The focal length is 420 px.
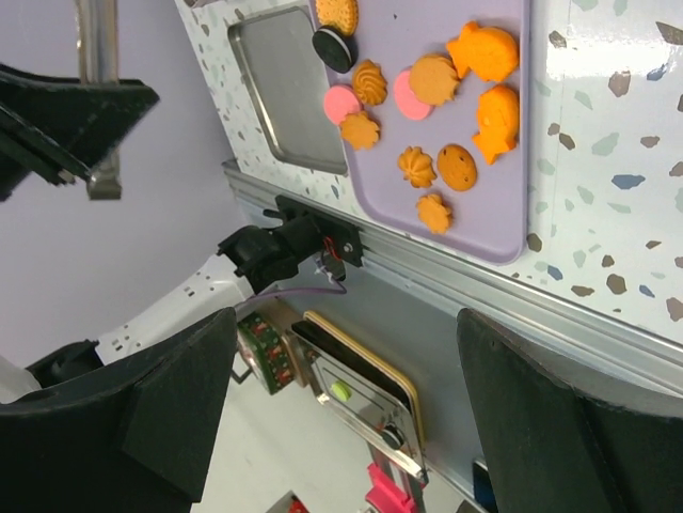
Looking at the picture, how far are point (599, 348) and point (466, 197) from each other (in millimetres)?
180

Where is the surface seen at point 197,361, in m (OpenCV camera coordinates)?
(-0.040, 0.026, 0.109)

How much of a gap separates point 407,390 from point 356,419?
0.256 meters

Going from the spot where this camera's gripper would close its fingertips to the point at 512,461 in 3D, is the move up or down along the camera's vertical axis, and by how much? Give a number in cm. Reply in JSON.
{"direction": "down", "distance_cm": 2.9}

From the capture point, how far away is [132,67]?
2.181 ft

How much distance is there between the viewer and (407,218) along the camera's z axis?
1.565ft

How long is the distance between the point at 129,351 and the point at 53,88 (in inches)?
12.29

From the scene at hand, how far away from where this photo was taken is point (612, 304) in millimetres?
339

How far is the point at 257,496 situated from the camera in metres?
2.337

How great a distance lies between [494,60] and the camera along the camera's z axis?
0.925 ft

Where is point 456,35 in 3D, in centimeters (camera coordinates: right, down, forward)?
(8.0, -17.0, 31.2)

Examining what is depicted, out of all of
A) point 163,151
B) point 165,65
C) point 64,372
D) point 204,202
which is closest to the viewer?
point 64,372

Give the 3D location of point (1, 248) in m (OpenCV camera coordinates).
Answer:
(-0.531, -0.022, 0.631)

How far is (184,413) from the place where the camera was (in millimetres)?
100

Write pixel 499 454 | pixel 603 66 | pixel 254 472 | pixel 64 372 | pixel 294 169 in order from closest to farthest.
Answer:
pixel 499 454 < pixel 603 66 < pixel 64 372 < pixel 294 169 < pixel 254 472

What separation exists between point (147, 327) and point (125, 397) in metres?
0.486

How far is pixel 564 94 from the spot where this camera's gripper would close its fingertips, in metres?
0.237

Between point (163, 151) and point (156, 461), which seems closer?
point (156, 461)

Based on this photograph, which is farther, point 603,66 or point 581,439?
point 603,66

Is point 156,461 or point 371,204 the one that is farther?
point 371,204

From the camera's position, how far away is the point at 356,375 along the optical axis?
2.476 feet

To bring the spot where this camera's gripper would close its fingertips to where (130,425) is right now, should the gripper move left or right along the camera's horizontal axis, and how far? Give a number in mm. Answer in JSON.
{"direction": "left", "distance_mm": 39}

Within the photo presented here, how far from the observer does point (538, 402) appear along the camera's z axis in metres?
0.084

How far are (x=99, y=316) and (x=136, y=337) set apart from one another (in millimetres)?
330

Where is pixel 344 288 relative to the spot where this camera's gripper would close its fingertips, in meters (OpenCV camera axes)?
(-0.008, 0.024, 0.554)

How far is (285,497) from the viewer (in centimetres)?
228.8

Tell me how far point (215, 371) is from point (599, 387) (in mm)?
97
